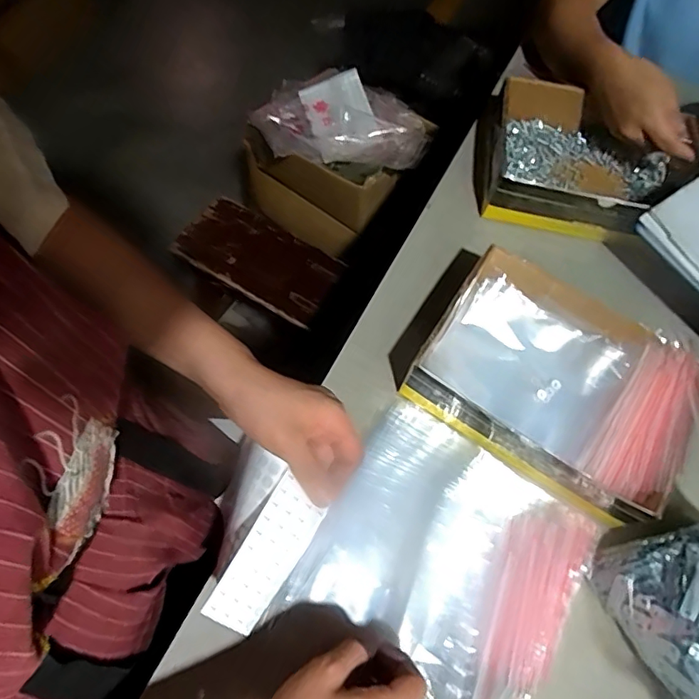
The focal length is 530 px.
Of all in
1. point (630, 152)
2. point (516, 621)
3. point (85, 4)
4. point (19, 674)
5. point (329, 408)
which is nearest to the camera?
point (19, 674)

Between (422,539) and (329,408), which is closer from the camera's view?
(329,408)

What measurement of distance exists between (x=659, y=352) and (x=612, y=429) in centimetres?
9.0

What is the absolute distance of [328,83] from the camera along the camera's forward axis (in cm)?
105.0

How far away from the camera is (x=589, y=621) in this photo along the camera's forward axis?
48.0cm

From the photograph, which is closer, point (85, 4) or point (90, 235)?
point (90, 235)

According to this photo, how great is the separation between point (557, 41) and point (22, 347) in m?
0.780

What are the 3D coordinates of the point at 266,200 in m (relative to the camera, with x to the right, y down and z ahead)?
(-0.189, -0.339, 1.214)

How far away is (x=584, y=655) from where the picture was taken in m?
0.466

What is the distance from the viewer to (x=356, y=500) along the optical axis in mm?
501

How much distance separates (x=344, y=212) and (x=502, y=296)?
553 millimetres

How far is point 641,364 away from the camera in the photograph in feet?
1.690

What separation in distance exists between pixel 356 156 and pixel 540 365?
1.928 ft

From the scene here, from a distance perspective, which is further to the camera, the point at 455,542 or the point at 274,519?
the point at 455,542

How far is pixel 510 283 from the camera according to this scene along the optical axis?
58.4 cm

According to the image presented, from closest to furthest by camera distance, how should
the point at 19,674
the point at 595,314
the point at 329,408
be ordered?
1. the point at 19,674
2. the point at 329,408
3. the point at 595,314

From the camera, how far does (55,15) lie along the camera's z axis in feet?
6.273

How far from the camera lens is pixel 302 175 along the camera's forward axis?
1.089m

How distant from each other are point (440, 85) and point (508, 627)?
1.071 metres

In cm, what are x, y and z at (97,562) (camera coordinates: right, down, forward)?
(-16.9, 14.3, 35.8)

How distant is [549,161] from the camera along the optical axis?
0.702 m

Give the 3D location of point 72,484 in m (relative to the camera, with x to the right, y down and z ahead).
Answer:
(-0.151, 0.074, 0.291)

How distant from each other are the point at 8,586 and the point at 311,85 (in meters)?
1.043
